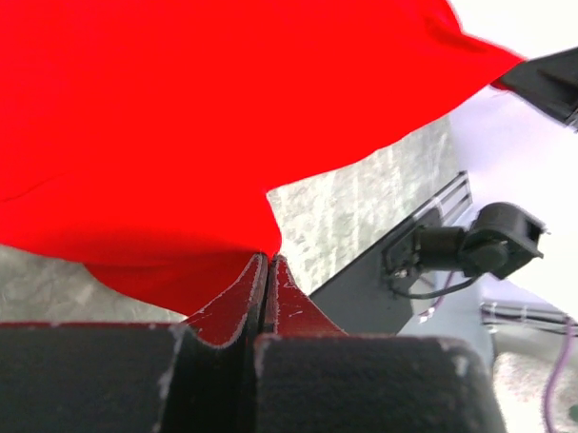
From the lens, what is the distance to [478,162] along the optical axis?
72.3 cm

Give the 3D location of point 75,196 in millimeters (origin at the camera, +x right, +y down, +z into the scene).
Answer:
(-120, -11, 208)

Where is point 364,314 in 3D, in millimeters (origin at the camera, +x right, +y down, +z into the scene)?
(87, 113, 429)

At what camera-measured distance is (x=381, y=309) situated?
1.510 ft

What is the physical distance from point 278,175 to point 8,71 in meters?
0.20

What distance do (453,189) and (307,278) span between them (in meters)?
0.45

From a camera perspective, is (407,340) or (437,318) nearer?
(407,340)

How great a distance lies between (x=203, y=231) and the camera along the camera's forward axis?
25.4 cm

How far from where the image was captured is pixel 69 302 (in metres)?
0.20

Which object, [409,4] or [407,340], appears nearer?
[407,340]

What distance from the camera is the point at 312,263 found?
369 mm

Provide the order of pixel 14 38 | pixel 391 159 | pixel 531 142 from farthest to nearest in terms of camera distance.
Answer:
pixel 531 142 → pixel 391 159 → pixel 14 38

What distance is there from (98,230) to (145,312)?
62mm

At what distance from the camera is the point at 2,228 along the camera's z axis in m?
0.18

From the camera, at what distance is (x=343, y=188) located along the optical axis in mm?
416

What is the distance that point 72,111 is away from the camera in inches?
8.38

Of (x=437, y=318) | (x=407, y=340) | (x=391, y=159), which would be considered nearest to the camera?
(x=407, y=340)

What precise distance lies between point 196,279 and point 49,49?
157 mm

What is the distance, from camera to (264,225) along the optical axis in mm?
292

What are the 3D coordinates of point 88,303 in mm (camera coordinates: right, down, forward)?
(-116, 50, 212)

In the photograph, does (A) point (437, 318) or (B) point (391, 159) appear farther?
(A) point (437, 318)

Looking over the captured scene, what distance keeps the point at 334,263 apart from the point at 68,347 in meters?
0.37

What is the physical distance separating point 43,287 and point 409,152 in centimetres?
49.5
